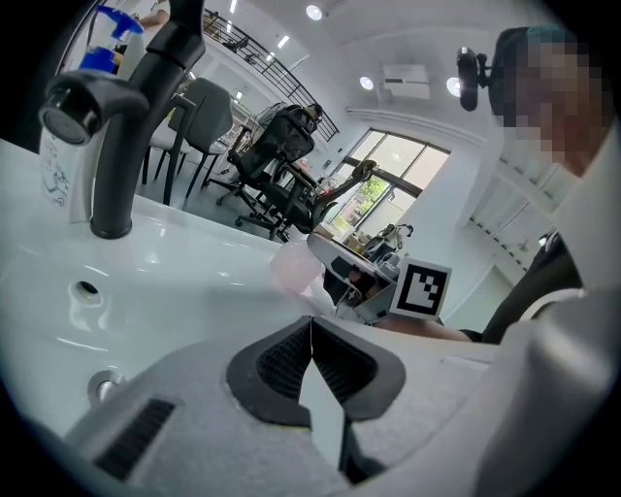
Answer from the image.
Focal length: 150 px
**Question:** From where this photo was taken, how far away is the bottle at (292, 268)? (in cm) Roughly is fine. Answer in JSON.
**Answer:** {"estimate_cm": 22}

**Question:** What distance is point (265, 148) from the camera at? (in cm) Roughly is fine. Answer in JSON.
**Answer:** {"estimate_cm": 112}

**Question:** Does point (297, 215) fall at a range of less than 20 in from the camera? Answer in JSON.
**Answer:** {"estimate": false}

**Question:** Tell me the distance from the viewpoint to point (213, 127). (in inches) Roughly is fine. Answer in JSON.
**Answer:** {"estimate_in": 27}

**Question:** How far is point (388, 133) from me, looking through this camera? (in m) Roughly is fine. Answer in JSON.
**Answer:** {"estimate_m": 4.60}

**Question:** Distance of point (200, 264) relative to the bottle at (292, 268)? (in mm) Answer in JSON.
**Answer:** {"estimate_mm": 127}

